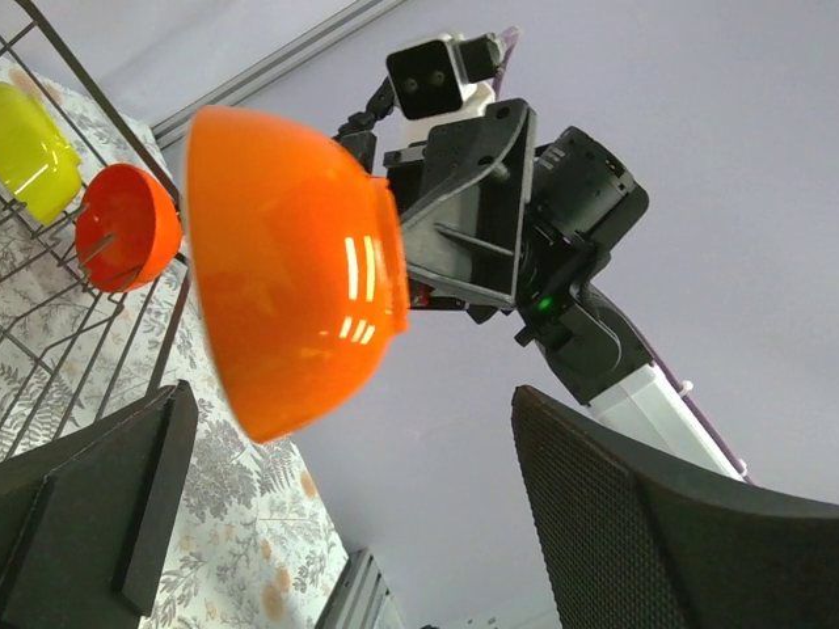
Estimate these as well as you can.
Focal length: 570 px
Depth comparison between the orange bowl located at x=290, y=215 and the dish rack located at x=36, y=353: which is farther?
The dish rack is farther.
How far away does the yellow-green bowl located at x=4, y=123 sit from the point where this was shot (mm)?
It's 388 millimetres away.
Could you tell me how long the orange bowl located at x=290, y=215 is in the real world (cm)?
close to 9.3 centimetres
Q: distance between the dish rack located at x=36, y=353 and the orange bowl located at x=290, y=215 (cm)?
It comes to 38.1 centimetres.
